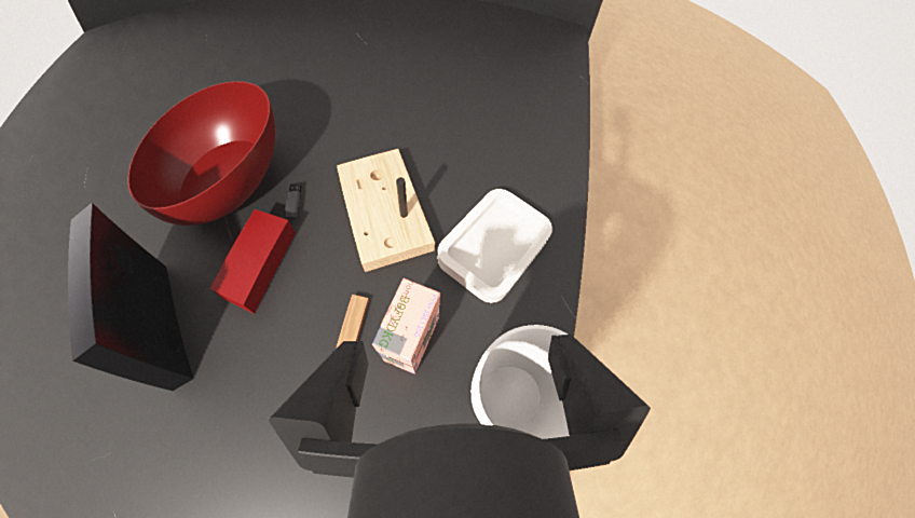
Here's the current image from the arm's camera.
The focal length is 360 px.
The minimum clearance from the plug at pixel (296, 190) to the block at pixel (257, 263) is 0.9 centimeters.
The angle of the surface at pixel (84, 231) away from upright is 89°.
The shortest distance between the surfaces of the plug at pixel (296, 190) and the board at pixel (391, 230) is 4.1 centimeters.
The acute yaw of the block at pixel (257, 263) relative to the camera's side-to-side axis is 73°.
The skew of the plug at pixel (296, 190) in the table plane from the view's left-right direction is 84°.
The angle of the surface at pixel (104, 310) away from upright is 0°.
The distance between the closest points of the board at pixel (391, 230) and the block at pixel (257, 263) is 5.6 centimeters.
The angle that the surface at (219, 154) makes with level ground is 0°.
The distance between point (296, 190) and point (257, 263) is 9.3 centimeters.
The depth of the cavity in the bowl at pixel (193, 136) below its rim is 6.9 centimeters.
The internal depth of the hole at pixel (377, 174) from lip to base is 0.8 centimeters.
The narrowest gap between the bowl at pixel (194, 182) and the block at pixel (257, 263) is 1.7 centimeters.
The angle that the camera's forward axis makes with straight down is 26°.
